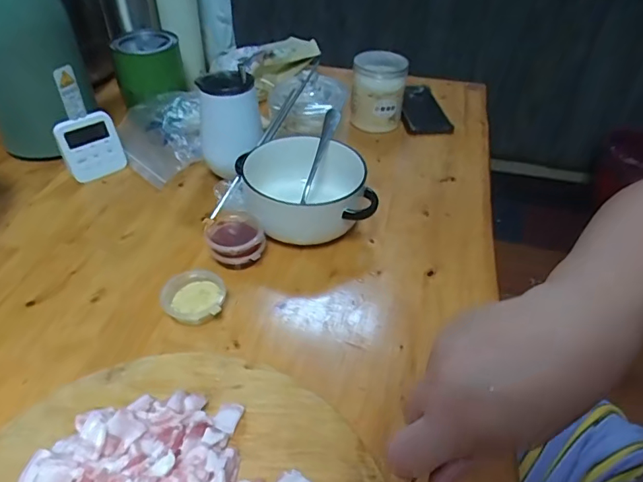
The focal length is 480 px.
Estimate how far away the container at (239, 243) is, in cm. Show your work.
Edges: (204, 239), (266, 239)
True size: about 7.0 cm
Apparent size = 266 - 204 = 62 px
Distance from the camera = focal length * true size / apparent size = 480 * 7.0 / 62 = 54.2 cm
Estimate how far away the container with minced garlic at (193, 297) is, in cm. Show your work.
Edges: (159, 296), (226, 296)
True size: about 6.8 cm
Apparent size = 226 - 159 = 67 px
Distance from the camera = focal length * true size / apparent size = 480 * 6.8 / 67 = 48.7 cm
